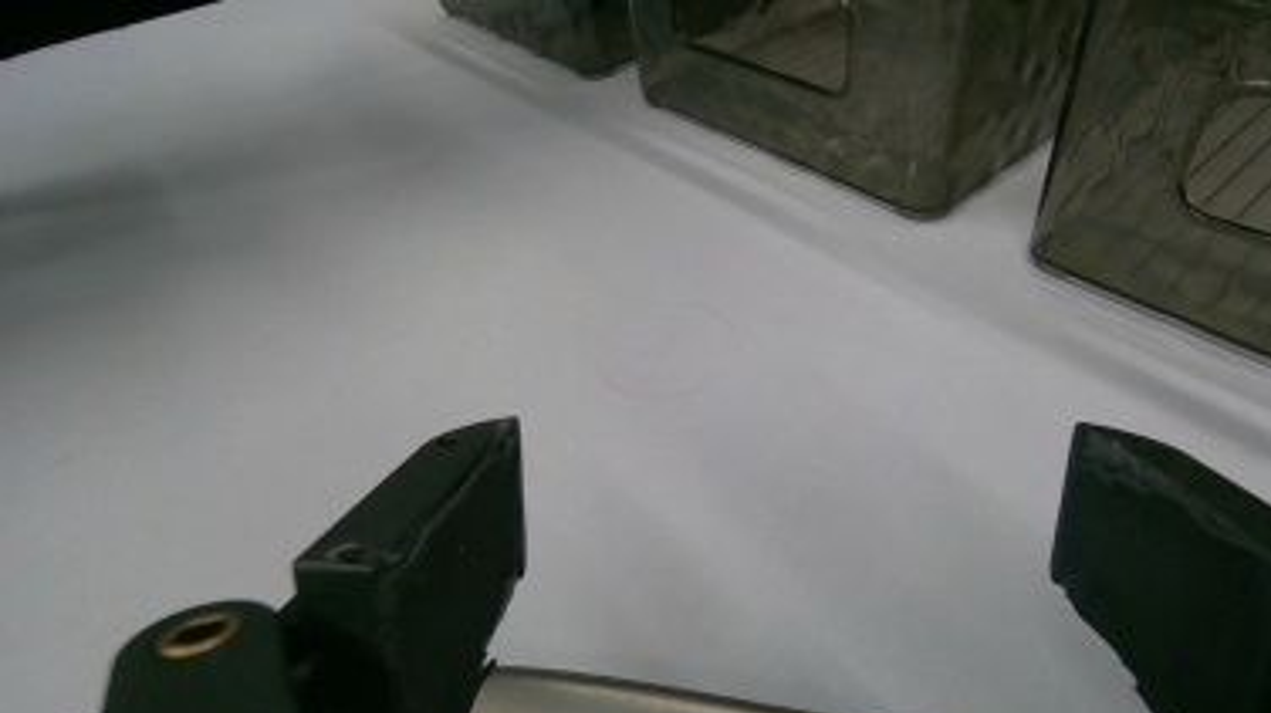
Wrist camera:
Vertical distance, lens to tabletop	13.5 cm
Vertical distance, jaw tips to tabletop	4.8 cm
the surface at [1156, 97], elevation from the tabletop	5.1 cm
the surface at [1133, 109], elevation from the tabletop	4.8 cm
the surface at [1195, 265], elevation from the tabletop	1.5 cm
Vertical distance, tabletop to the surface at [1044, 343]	0.0 cm
